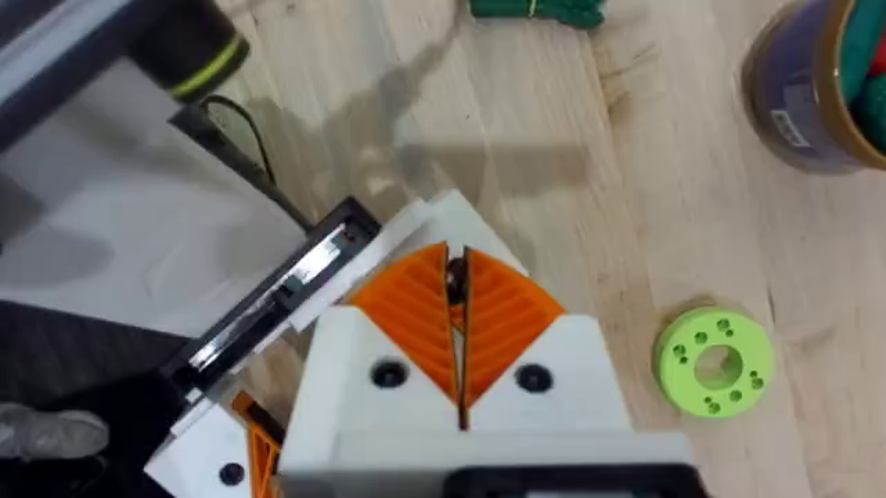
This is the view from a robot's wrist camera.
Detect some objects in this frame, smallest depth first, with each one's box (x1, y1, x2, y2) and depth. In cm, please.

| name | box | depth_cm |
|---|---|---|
| dark green object | [839, 0, 886, 104] | 29.8 |
| green plastic ring | [653, 307, 772, 418] | 38.4 |

